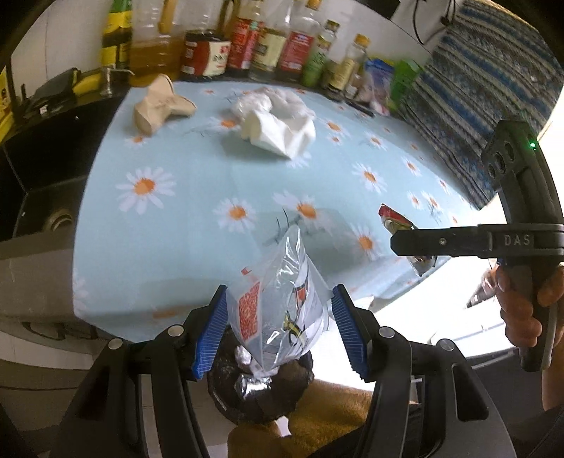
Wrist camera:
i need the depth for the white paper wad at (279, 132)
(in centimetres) roughly 22.7 centimetres
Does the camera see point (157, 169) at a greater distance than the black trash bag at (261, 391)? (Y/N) N
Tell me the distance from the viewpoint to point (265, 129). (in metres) roughly 0.206 metres
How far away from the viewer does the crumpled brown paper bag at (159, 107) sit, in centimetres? roughly 19.6 centimetres
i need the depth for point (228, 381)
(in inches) roughly 17.2 inches
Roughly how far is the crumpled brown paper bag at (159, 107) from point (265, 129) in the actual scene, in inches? roughly 5.4 inches
